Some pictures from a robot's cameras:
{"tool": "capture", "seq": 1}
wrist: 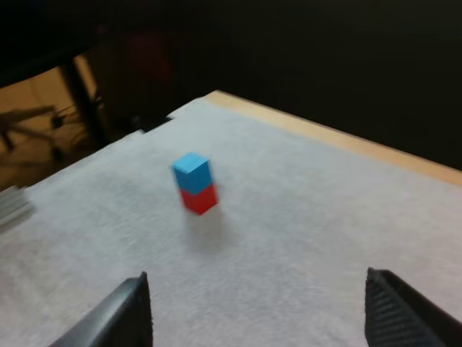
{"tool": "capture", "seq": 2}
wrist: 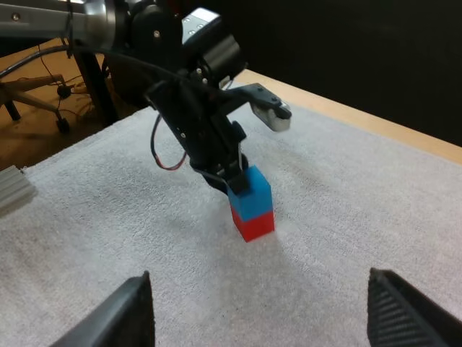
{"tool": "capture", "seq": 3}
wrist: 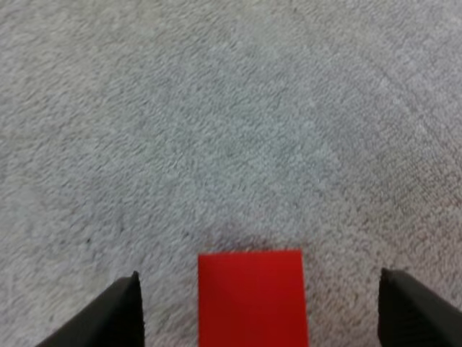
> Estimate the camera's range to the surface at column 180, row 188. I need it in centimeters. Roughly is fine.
21 cm
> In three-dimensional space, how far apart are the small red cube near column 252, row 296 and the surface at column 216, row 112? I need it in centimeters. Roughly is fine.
10 cm
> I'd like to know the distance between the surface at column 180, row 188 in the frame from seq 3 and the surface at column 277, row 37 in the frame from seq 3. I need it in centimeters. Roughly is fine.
9 cm
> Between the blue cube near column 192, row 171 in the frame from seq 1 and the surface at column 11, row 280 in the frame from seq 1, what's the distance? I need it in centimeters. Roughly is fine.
28 cm
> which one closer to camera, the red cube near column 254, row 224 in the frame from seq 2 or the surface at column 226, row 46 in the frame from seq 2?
the surface at column 226, row 46 in the frame from seq 2
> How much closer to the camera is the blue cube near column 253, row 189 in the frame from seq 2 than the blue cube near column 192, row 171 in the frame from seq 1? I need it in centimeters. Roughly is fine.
13 cm
